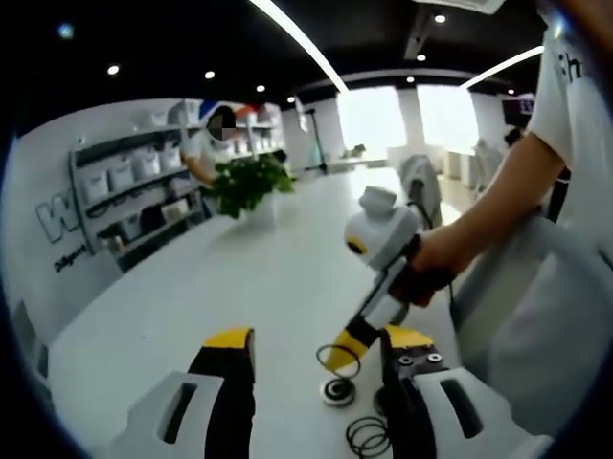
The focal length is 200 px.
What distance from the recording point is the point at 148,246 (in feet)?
6.25

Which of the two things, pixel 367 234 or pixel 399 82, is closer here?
pixel 367 234

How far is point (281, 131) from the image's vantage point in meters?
4.48

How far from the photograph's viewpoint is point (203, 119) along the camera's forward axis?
105.00 inches

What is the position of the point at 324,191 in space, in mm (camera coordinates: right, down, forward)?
(68, -255, 1198)

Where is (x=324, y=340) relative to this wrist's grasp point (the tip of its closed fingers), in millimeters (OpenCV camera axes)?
(13, 101, 159)

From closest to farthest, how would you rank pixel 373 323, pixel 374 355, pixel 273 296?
1. pixel 373 323
2. pixel 374 355
3. pixel 273 296

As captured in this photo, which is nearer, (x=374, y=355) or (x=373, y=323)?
(x=373, y=323)

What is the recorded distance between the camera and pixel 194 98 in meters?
2.38

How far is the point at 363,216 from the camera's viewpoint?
0.682ft

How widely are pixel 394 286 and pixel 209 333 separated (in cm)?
33.5

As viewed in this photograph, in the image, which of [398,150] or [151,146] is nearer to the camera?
[151,146]

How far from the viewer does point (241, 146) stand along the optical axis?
322.8 cm

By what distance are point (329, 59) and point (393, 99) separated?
184.8cm

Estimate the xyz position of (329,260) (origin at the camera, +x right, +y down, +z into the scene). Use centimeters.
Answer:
(4.1, 6.3, 48.6)

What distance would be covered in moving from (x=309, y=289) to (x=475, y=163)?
4.11 metres

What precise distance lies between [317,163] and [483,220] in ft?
7.06

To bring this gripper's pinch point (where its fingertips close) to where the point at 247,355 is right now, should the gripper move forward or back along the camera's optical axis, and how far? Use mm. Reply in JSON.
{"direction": "back", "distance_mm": 37}

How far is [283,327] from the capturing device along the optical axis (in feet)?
1.03

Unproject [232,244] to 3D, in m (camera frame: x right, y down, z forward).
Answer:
(-0.297, 0.037, 0.710)

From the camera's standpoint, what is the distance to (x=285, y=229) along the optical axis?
740mm

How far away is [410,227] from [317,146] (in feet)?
7.01

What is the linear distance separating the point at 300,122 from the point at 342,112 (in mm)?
3448

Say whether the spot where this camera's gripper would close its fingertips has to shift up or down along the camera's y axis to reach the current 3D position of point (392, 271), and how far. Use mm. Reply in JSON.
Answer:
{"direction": "up", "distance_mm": 23}

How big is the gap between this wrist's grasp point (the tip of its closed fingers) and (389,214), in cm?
13.4

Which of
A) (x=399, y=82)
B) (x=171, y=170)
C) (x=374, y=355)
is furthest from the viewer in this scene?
(x=399, y=82)

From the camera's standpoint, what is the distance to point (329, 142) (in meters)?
4.90
